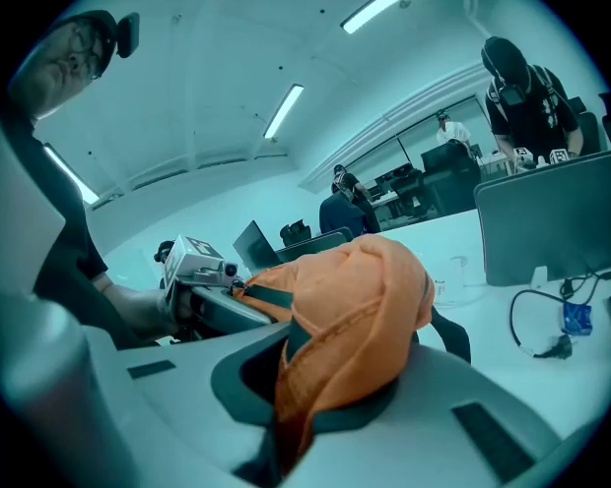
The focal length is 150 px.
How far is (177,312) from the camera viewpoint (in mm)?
145

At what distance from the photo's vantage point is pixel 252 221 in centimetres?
63.3

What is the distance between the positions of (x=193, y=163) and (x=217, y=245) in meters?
1.83

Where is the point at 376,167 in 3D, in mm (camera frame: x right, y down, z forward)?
(1632, -1758, 3003)

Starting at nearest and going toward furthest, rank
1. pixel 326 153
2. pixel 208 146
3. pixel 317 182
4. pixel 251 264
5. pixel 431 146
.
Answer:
pixel 251 264 < pixel 431 146 < pixel 208 146 < pixel 326 153 < pixel 317 182

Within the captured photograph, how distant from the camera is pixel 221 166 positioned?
9.528 feet

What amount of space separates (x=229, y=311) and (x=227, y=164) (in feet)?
12.62

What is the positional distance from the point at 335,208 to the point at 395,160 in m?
2.59

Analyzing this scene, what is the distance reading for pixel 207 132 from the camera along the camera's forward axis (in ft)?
6.83

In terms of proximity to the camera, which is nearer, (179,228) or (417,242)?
(417,242)

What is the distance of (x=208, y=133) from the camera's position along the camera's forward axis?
2.12 m

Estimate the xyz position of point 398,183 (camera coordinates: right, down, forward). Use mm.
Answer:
(1489, -977, 2060)

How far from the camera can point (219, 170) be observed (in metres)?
2.86

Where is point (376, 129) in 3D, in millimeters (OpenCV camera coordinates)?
(1319, -2140, 2206)

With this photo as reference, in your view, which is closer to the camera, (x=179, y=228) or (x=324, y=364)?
(x=324, y=364)

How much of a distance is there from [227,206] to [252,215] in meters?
0.56

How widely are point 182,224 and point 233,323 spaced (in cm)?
310.6

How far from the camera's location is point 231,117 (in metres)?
2.06

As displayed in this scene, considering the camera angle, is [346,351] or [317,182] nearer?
[346,351]

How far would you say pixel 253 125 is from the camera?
2.51 m

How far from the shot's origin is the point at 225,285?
0.627ft

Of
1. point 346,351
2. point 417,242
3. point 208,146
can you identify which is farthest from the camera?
point 208,146

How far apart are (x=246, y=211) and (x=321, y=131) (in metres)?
2.48
